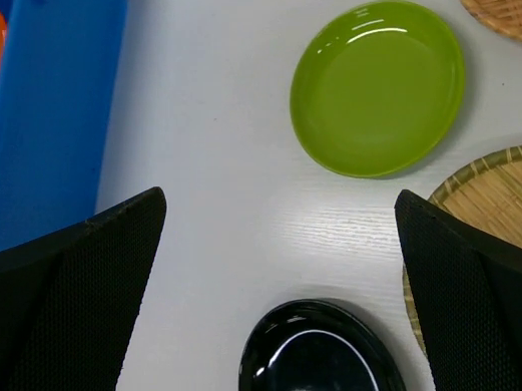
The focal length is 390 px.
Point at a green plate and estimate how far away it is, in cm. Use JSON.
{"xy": [378, 88], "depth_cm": 33.0}
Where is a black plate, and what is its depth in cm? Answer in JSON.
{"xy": [316, 351], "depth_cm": 31.3}
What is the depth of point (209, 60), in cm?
46.0
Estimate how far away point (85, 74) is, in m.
0.51
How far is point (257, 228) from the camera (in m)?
0.38
